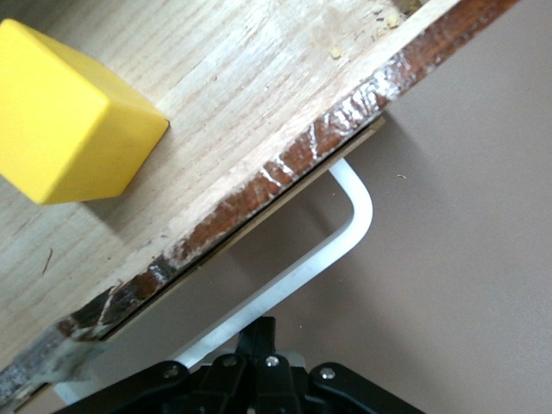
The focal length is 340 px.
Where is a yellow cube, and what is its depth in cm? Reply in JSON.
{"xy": [69, 121], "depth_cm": 12.0}
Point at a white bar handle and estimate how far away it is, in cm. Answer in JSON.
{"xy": [346, 234], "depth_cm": 12.9}
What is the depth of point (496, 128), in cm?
24.9
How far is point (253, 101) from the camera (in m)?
0.158
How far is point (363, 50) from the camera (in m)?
0.148
